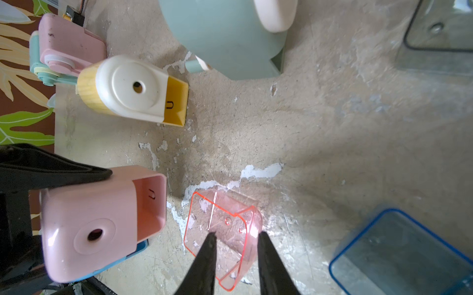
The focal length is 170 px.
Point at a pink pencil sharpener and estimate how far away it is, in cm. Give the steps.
Position in the image: (99, 217)
Edges: (93, 182), (117, 260)
Apparent size = sqrt((117 - 93)**2 + (260 - 182)**2) = 82 px
True size ~ 5.6 cm
Distance = focal length * true size / apparent size = 170 * 5.6 / 82 = 11.6 cm
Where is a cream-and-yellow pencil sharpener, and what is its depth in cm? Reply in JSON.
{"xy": [124, 87], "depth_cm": 12.8}
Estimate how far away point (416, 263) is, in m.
0.095
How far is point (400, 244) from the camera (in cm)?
9.8
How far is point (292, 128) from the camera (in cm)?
13.4
